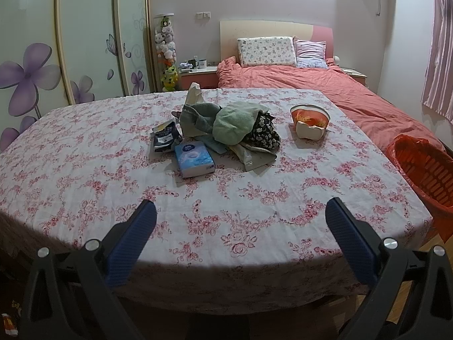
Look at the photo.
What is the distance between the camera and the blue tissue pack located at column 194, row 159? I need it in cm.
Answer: 32.0 cm, roughly.
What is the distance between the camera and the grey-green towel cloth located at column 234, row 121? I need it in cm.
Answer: 34.9 cm, roughly.
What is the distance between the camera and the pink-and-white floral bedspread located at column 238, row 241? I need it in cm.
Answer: 22.2 cm, roughly.
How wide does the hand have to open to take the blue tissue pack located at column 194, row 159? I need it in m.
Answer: Roughly 0.054 m.
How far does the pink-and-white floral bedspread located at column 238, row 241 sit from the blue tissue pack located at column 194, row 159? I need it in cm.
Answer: About 15.3 cm, straight-line.
